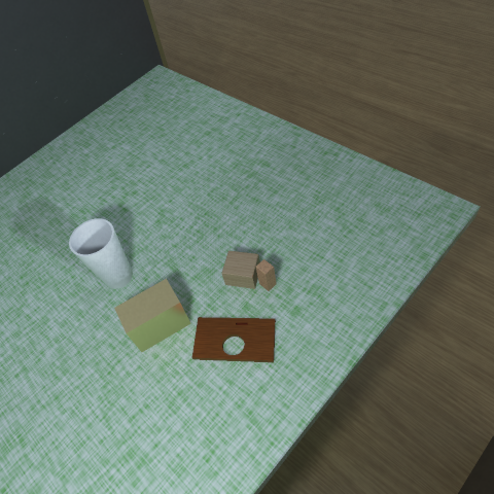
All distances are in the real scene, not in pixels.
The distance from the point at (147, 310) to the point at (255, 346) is 0.158 metres.
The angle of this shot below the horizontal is 54°.
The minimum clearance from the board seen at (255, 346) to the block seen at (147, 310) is 0.011 metres.
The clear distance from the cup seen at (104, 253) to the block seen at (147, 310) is 0.069 metres.
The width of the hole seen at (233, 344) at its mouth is 0.031 metres.
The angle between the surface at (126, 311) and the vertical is 90°.
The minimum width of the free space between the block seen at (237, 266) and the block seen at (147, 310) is 0.075 metres.
